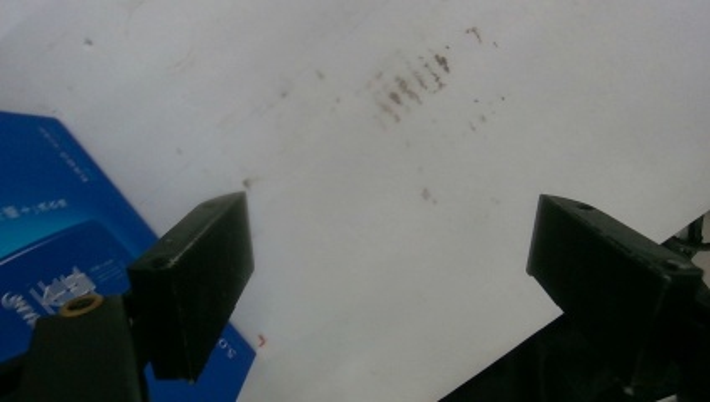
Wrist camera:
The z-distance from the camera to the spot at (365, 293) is 12.1 inches.
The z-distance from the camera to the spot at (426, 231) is 11.8 inches.
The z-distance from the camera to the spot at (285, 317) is 12.1 inches.
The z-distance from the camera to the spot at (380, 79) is 11.0 inches.
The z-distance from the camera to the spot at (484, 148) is 11.5 inches.
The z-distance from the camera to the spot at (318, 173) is 11.4 inches.
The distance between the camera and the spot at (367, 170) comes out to 11.5 inches.
